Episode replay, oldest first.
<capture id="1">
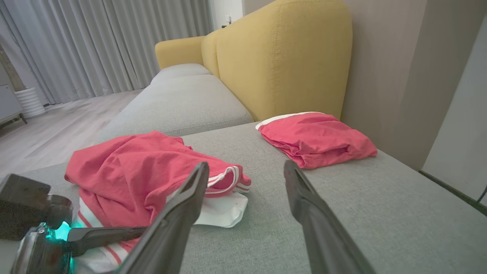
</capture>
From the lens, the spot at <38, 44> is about two hundred fifty-five centimetres away.
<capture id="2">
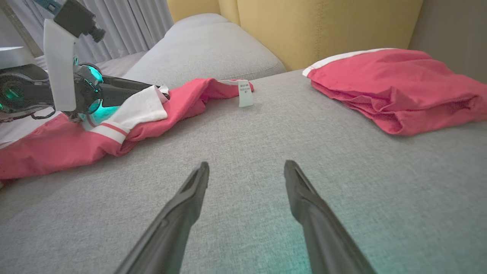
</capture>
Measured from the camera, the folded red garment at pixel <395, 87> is seventeen centimetres away.
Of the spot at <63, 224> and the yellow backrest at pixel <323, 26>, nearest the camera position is the spot at <63, 224>.
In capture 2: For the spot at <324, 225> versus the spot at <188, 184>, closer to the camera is the spot at <324, 225>.
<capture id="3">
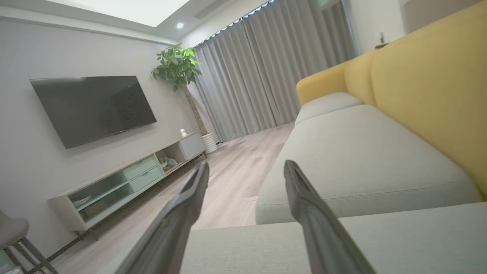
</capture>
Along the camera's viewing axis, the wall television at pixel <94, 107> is two hundred six centimetres out.
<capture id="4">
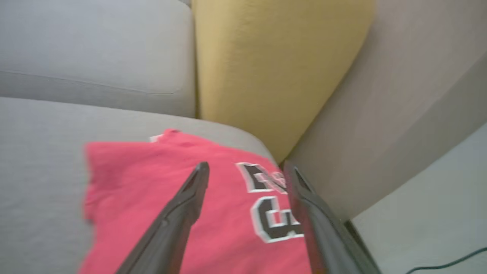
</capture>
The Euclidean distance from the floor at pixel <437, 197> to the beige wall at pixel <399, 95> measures thirty-five centimetres.
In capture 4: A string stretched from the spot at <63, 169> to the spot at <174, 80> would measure thirty-four centimetres.
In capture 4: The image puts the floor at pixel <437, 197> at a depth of forty-nine centimetres.
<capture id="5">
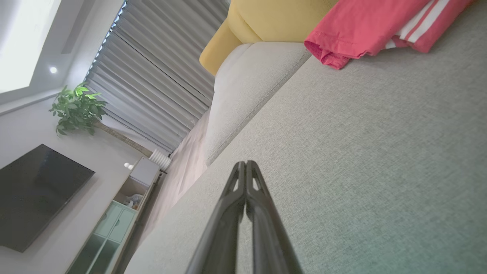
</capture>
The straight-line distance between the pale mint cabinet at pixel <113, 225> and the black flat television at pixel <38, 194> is eighty-four centimetres.
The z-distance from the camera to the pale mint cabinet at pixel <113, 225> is one hundred ninety-six centimetres.
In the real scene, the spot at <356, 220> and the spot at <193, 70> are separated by three hundred sixty-seven centimetres, point to point.
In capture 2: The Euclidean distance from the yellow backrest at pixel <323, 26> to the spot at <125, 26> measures three hundred forty-five centimetres.
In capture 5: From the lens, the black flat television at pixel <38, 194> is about one hundred eighty-five centimetres away.
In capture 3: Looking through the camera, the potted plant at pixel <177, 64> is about two hundred ninety-seven centimetres away.
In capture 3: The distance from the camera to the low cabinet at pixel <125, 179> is one hundred ninety-six centimetres.
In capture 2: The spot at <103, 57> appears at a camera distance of two hundred ninety-one centimetres.
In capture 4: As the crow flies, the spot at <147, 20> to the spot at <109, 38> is twenty-seven centimetres.
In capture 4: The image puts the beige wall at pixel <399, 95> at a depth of thirty-five centimetres.
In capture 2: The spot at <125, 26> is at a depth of two hundred seventy-six centimetres.
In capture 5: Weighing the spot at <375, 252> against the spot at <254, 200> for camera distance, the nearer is the spot at <254, 200>.
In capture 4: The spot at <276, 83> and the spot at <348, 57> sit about sixteen centimetres from each other.
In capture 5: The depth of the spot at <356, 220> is fourteen centimetres.
